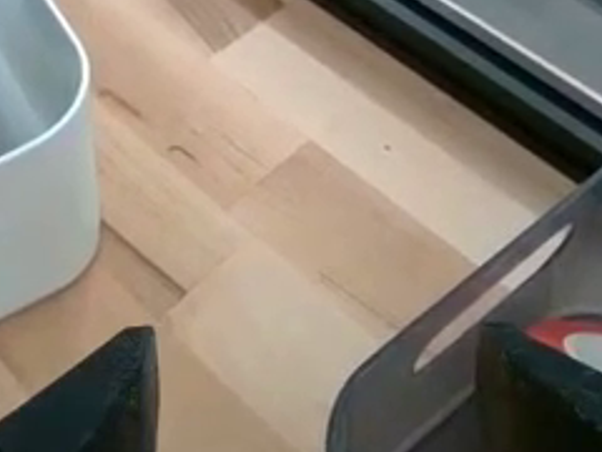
What distance separates pixel column 131, row 392 from the camera? A rough figure will do. Say it as you would aloud.

Eighty-five millimetres

What distance separates pixel column 119, row 149 from the camera? A rough figure will do. Say it as you would aloud.

Two hundred ninety-two millimetres

What distance separates pixel column 94, row 209 from the camera? A rough figure will do. Say it as you would aloud.

Two hundred forty-one millimetres

What distance separates pixel column 387, row 428 from the camera? A rough figure will do. Say it as you would aloud.

Two hundred forty-two millimetres

What distance separates pixel column 181, row 320 from the camera? A rough figure will do. Say it as you would aloud.

Two hundred fifty-seven millimetres

